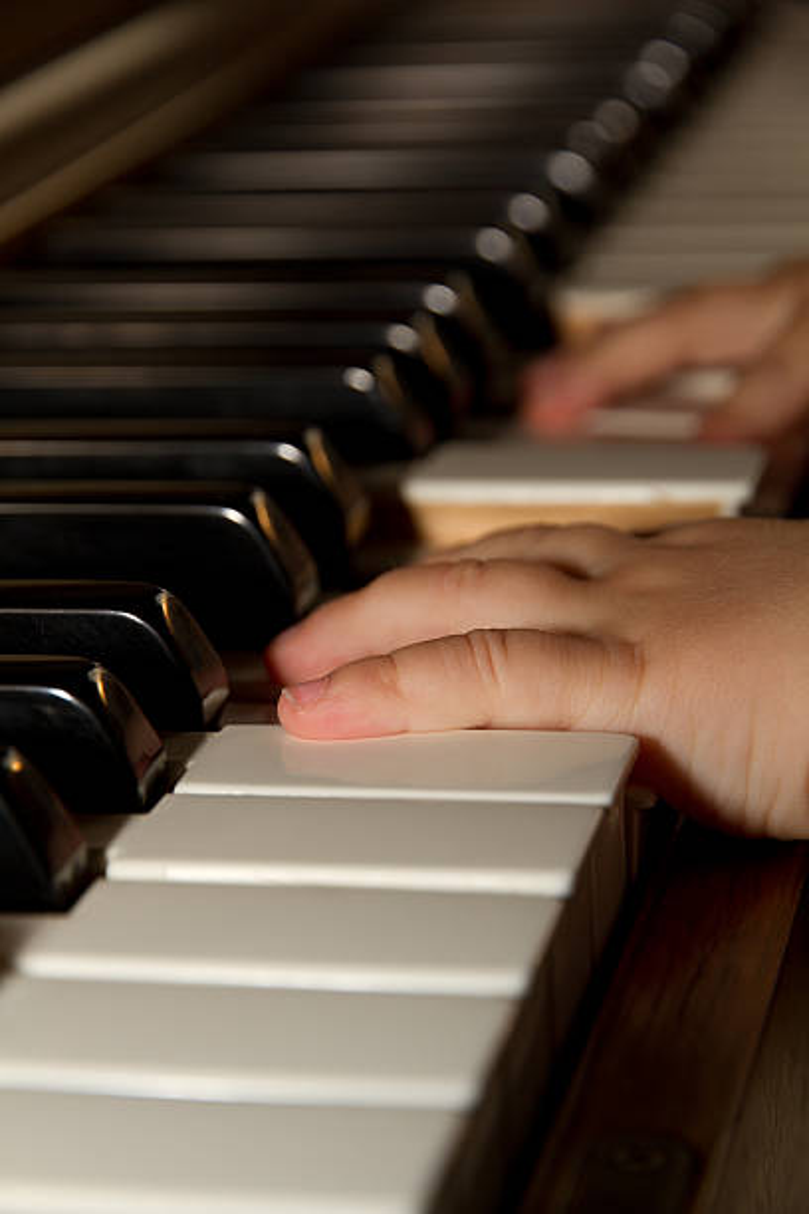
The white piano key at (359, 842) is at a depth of 365 mm.
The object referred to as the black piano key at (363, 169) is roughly 72 mm long.
